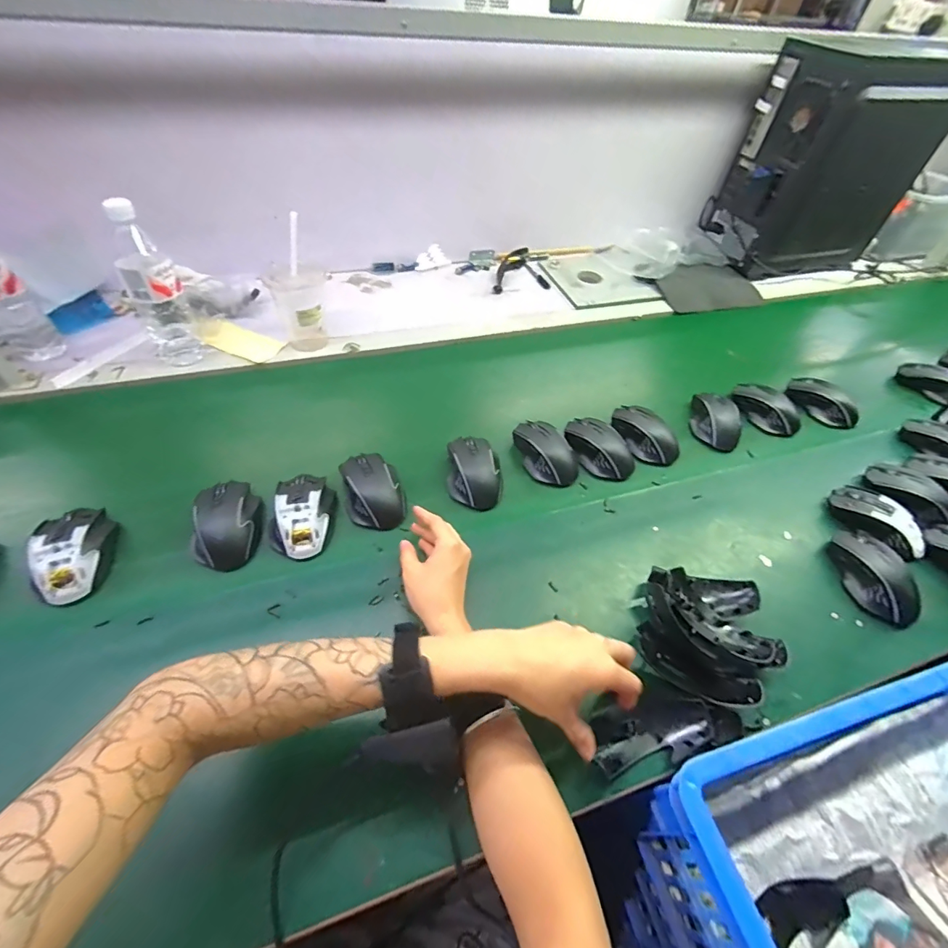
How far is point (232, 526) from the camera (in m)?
0.529
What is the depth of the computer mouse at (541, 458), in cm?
65.1
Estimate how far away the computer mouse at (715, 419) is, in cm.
71.8
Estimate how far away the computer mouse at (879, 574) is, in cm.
54.8
